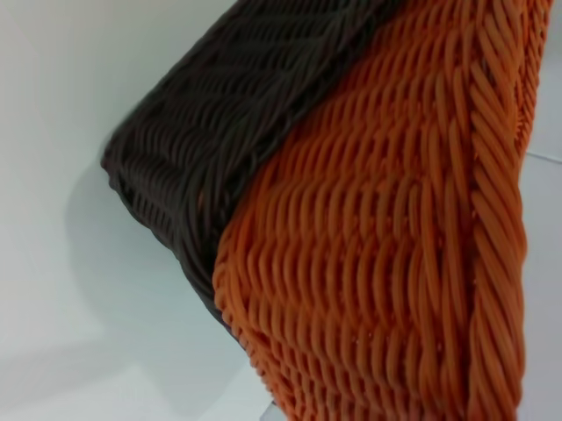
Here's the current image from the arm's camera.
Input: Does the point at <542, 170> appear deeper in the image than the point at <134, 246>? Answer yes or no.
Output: Yes
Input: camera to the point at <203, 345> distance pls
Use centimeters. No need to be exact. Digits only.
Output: 34
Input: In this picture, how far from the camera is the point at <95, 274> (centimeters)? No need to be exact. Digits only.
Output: 26
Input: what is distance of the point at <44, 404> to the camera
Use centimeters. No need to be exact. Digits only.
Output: 26
